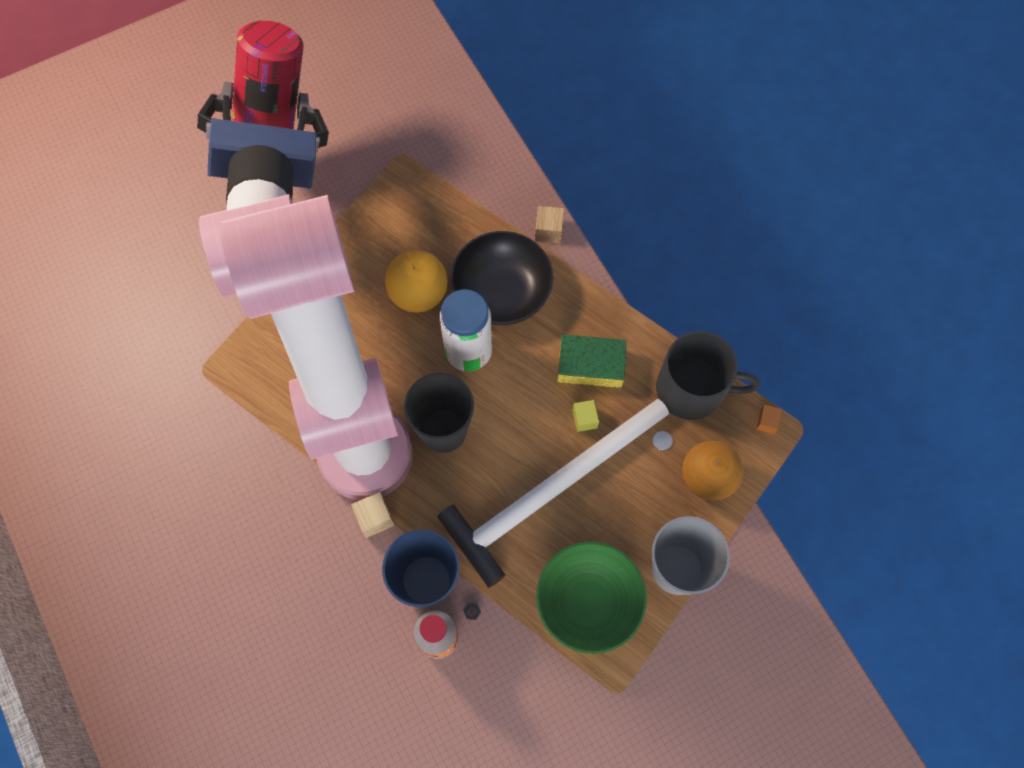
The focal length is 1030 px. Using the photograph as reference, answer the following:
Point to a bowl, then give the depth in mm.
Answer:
(591,597), 1277 mm

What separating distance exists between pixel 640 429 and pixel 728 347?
0.153m

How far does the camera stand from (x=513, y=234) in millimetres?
1404

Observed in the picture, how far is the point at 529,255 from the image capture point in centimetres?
141.6

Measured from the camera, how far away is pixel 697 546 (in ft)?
4.181

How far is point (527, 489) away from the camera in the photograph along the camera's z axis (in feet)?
4.352

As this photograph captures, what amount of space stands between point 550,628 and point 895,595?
3.694 feet

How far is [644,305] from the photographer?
2.290 meters

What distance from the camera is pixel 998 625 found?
2060mm

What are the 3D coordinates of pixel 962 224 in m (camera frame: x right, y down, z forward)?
(1.031, -0.365, 2.362)

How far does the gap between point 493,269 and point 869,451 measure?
1.125 metres

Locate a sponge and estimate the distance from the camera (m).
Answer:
[592, 360], 1.349 m

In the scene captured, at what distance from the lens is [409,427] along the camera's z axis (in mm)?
1354

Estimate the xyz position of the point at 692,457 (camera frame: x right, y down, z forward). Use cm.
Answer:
(22.4, 9.1, 128.3)

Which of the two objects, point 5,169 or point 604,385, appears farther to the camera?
point 5,169

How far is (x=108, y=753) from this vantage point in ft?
3.999

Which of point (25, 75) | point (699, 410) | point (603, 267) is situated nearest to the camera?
point (699, 410)

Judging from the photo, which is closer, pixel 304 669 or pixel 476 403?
pixel 304 669

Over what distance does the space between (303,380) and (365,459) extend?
7.81 inches
